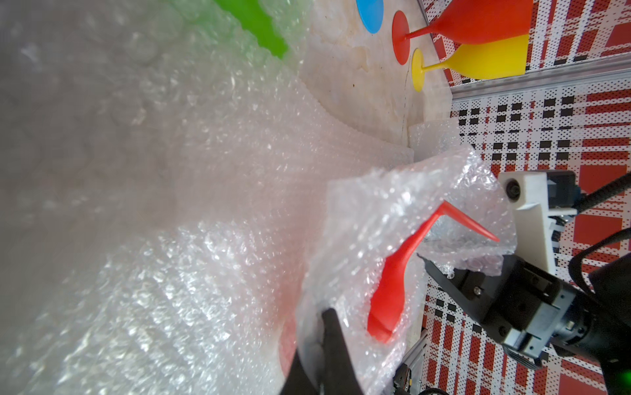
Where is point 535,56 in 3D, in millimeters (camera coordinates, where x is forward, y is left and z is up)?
(562, -551, 332)

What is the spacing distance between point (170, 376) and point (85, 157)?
0.135 metres

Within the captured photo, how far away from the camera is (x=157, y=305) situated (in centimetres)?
13.7

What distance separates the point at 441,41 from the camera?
55.9cm

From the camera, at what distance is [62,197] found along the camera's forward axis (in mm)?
106

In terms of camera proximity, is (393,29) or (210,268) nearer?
(210,268)

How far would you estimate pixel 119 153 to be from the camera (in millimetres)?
120

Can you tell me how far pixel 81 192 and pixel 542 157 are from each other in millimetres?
872

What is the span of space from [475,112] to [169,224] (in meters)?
0.862

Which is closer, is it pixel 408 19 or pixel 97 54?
pixel 97 54

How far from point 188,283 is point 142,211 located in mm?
53

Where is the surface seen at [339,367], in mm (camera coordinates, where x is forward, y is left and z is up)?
(64, -6, -46)

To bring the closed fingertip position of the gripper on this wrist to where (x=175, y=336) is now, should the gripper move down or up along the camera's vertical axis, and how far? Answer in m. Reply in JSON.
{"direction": "down", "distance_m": 0.037}

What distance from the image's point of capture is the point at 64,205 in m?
0.106

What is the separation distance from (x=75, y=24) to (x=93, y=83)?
0.078ft

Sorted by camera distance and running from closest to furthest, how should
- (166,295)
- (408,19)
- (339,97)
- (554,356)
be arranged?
(166,295) → (339,97) → (408,19) → (554,356)

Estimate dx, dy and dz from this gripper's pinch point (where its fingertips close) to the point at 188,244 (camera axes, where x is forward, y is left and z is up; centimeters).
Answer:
(5.2, 8.7, 2.0)

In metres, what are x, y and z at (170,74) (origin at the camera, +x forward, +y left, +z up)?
(0.132, 0.089, 0.068)

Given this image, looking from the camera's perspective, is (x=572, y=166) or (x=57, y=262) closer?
(x=57, y=262)

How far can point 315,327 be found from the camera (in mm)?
81

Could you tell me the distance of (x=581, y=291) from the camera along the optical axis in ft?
0.586

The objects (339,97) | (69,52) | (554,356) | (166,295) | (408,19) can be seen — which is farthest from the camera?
(554,356)

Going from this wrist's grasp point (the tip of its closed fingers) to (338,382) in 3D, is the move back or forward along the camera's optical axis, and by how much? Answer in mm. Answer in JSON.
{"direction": "back", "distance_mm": 36}

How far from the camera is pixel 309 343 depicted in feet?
0.239

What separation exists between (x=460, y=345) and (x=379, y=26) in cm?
79.9

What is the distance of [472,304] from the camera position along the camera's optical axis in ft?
0.680

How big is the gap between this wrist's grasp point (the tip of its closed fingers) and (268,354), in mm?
155
